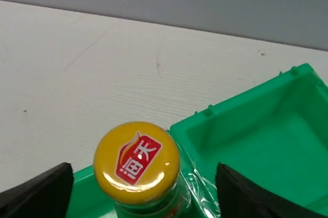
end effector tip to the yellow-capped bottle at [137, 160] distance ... 4.8 cm
